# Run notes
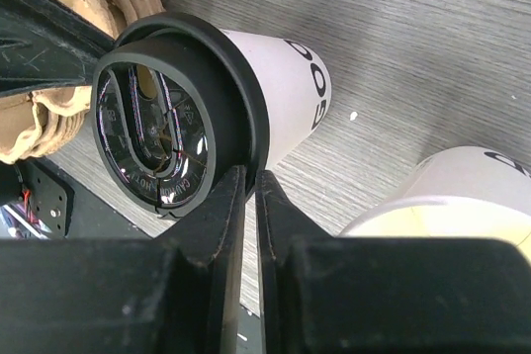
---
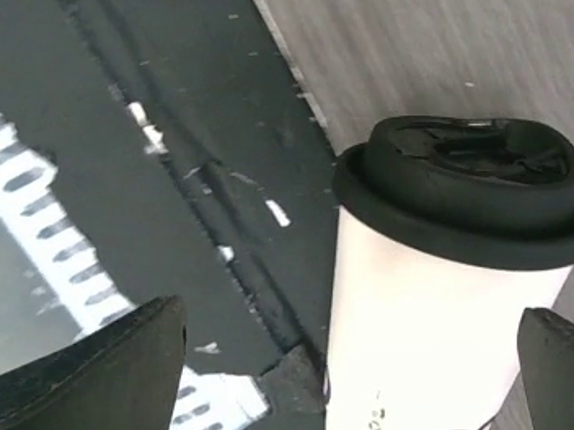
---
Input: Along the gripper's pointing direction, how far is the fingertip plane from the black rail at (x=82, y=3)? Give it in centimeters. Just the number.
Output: 13.0
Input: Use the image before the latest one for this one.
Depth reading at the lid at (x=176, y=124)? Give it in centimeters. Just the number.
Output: 14.7
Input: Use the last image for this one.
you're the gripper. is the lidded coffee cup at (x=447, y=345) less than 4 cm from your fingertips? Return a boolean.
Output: False
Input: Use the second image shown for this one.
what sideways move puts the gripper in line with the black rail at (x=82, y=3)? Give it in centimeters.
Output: left by 9.8
